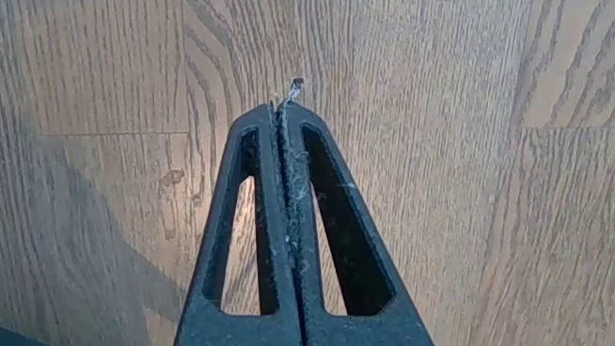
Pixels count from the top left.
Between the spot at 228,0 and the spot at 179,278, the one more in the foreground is the spot at 228,0.
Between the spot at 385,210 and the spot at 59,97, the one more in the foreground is the spot at 59,97.
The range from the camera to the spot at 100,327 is 54 cm.
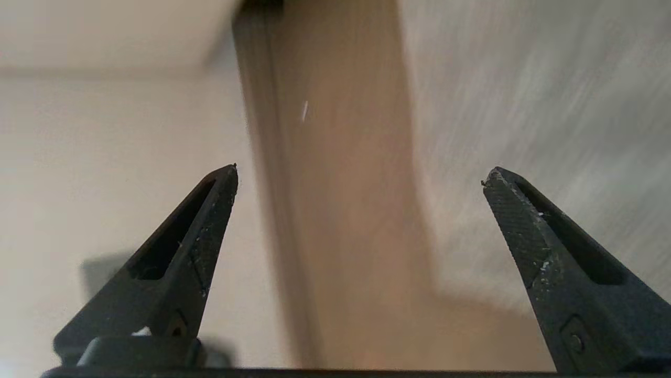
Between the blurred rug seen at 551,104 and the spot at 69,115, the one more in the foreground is the blurred rug seen at 551,104.
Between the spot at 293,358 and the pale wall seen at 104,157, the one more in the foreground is the pale wall seen at 104,157.
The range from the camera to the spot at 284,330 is 70 cm.
